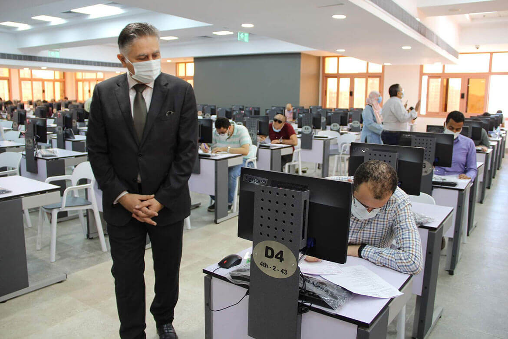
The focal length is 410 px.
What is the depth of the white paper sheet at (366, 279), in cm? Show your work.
Endpoints: (321, 275), (402, 293)
Actual size ≈ 32.8 cm
Size in the image = sqrt((402 - 321)^2 + (293 - 275)^2) = 83 px
Distance from the camera = focal length * actual size / size in the image = 410 * 32.8 / 83 = 162.0 cm
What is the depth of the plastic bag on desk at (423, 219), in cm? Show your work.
Endpoints: (414, 219), (433, 219)
Actual size ≈ 11.2 cm
Size in the image = 433 - 414 = 19 px
Distance from the camera = focal length * actual size / size in the image = 410 * 11.2 / 19 = 241.7 cm
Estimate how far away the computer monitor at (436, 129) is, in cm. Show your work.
Endpoints: (426, 128), (444, 129)
Actual size ≈ 27.3 cm
Size in the image = sqrt((444 - 426)^2 + (129 - 128)^2) = 18 px
Distance from the camera = focal length * actual size / size in the image = 410 * 27.3 / 18 = 621.8 cm
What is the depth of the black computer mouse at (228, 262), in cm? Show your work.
Endpoints: (218, 266), (241, 256)
Actual size ≈ 11.1 cm
Size in the image = sqrt((241 - 218)^2 + (266 - 256)^2) = 25 px
Distance from the camera = focal length * actual size / size in the image = 410 * 11.1 / 25 = 182.0 cm
